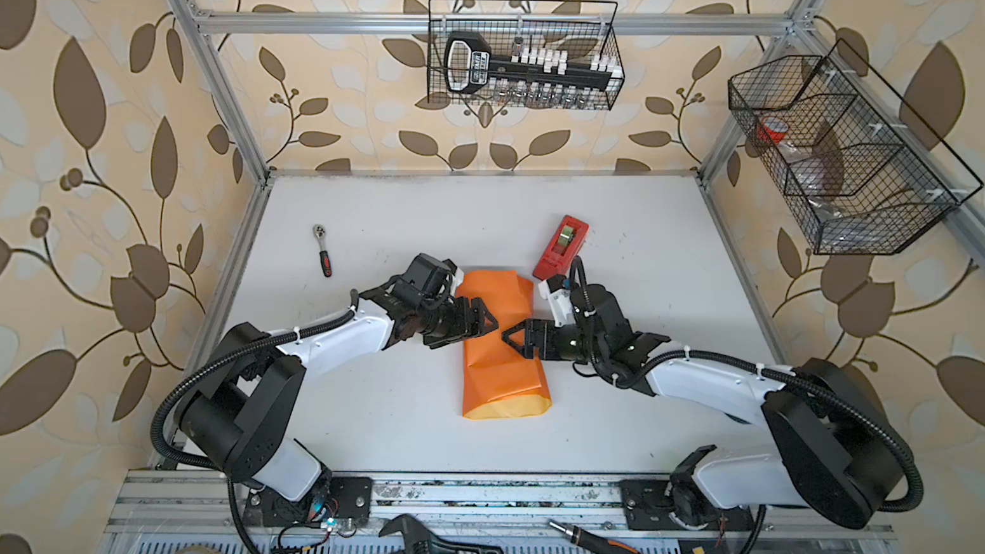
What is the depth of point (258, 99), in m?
1.10
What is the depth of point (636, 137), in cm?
117.1
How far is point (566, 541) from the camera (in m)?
0.71
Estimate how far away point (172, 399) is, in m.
0.41
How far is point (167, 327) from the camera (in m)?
0.88
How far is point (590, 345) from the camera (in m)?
0.70
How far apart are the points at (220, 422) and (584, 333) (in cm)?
50.3
